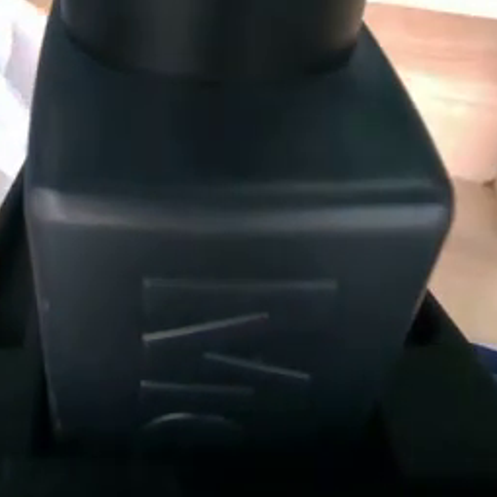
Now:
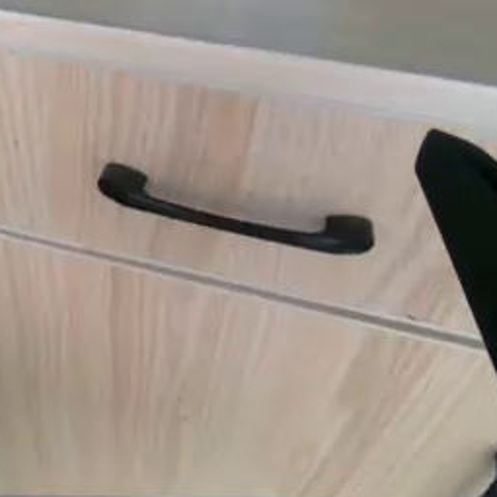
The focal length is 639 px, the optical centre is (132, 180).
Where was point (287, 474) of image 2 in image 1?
out of view
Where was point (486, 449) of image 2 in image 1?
out of view
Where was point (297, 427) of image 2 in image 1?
out of view
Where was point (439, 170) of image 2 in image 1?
on the gripper
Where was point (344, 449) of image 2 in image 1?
out of view
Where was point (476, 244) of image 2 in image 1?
on the gripper
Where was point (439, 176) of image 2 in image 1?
on the gripper
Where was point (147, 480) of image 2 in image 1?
out of view
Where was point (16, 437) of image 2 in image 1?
out of view
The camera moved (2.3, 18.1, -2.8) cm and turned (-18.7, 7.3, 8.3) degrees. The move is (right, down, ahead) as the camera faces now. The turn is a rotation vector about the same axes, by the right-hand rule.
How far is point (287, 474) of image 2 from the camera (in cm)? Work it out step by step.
In image 1: out of view, so can't triangulate
Depth: about 37.8 cm
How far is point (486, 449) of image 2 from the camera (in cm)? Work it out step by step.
In image 1: out of view, so can't triangulate
Depth: about 30.6 cm
